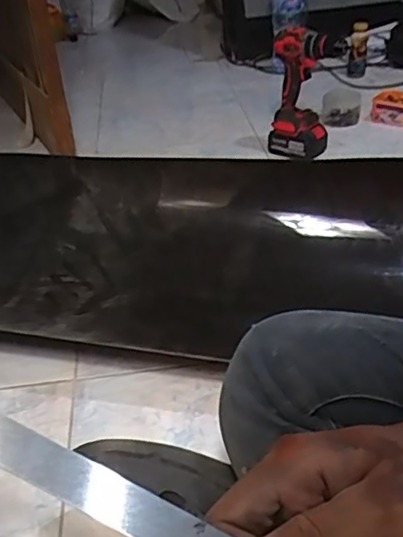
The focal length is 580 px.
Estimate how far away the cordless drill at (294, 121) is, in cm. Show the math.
Opposite edges: (314, 31), (285, 157)
Actual size ≈ 27.4 cm
Apparent size = sqrt((314 - 285)^2 + (157 - 31)^2) = 129 px
Depth = focal length * actual size / apparent size = 580 * 27.4 / 129 = 123.2 cm
